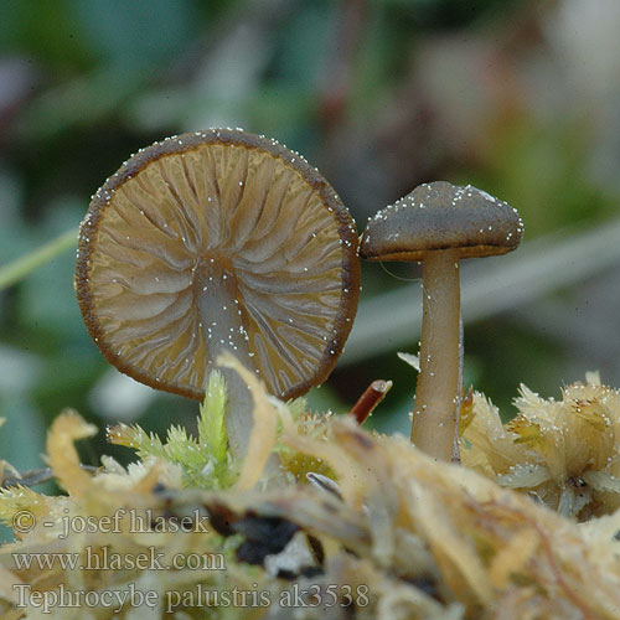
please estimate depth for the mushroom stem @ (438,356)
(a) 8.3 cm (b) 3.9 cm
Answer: (a)
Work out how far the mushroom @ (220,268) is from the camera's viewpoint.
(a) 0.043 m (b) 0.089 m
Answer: (b)
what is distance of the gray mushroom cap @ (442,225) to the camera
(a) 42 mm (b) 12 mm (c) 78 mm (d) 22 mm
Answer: (c)
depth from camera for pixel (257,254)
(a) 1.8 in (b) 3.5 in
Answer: (b)
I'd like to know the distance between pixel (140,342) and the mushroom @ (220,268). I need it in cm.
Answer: 0.7 cm
